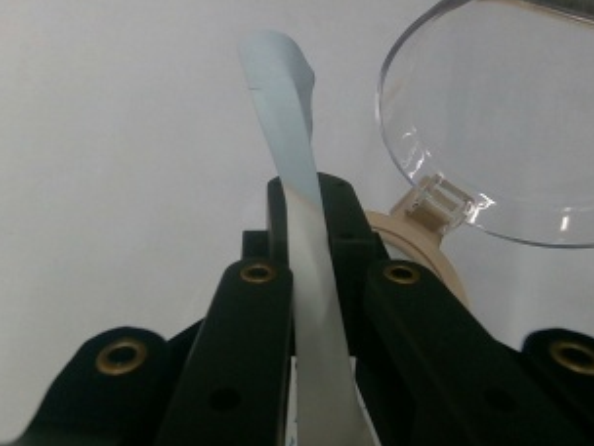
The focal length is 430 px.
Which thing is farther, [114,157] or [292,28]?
[292,28]

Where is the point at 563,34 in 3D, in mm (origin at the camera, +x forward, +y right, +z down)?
(308, 190, -134)

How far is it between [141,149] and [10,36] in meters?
0.13

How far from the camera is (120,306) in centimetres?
23.3

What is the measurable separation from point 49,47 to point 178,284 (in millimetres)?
187

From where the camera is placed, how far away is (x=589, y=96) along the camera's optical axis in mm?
296

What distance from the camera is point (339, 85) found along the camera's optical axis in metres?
0.28

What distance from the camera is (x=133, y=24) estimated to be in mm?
286

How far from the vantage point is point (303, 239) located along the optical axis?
0.306ft

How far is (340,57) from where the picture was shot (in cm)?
29.0

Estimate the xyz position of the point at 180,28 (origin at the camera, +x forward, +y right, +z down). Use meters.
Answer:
(0.288, -0.081, -0.135)

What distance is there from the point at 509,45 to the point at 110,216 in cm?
29.2

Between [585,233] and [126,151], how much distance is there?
23.7 cm

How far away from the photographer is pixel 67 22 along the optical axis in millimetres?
283

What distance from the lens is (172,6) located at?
11.51 inches

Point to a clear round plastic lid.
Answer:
(536, 112)

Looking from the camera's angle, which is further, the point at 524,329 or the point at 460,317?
the point at 524,329

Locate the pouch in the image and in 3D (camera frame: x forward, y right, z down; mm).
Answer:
(303, 227), at (95, 1, 1)
